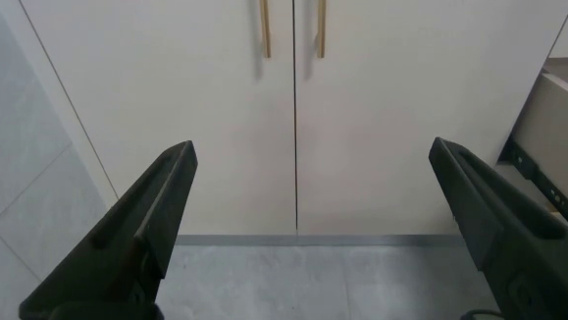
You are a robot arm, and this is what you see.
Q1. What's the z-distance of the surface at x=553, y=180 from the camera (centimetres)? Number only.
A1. 46.9

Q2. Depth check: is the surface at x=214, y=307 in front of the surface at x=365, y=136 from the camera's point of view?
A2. No

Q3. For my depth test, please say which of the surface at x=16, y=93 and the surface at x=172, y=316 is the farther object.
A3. surface at x=172, y=316

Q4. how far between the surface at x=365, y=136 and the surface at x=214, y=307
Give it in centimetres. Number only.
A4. 50.9

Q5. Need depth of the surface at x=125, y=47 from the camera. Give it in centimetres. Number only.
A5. 48.9

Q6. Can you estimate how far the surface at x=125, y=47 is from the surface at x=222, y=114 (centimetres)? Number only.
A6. 17.8

